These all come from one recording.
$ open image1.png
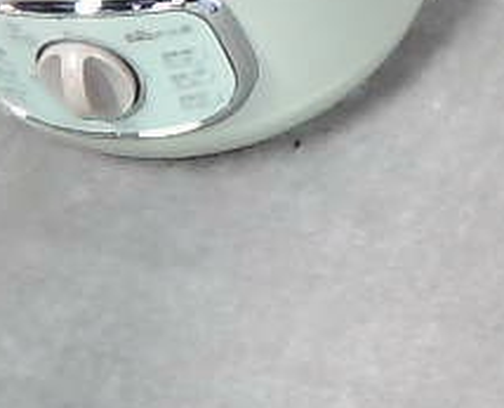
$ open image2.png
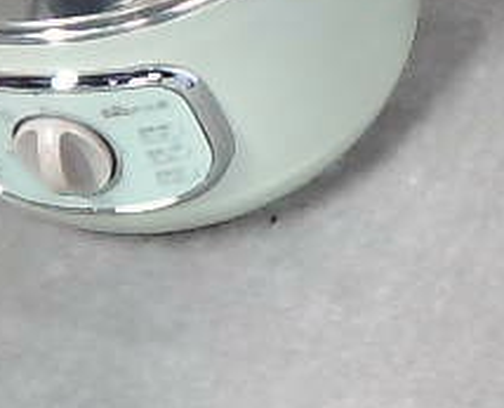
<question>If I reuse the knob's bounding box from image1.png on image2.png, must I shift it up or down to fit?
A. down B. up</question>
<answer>A</answer>
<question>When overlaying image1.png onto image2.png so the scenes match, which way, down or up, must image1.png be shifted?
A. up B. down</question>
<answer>B</answer>
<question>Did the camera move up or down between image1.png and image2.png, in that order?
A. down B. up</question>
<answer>B</answer>
